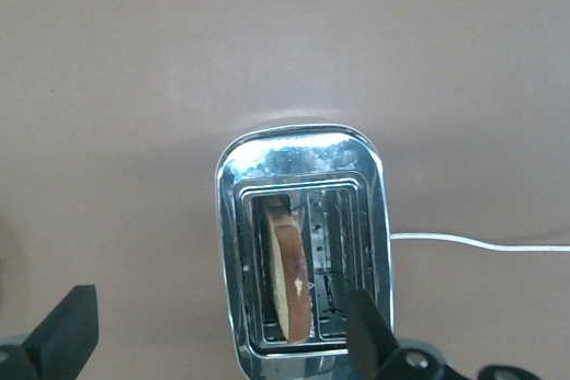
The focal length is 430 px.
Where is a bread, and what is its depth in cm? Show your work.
Position in the image: (289, 271)
Edges: (282, 204), (296, 342)
Apparent span = √((296 - 282)² + (342 - 204)²) = 139 px
True span ≈ 11.6 cm
Depth = focal length × true span / apparent span = 430 × 11.6 / 139 = 35.9 cm
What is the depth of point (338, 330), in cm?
40.3
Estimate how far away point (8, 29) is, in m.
0.571
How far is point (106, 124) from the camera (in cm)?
57.3
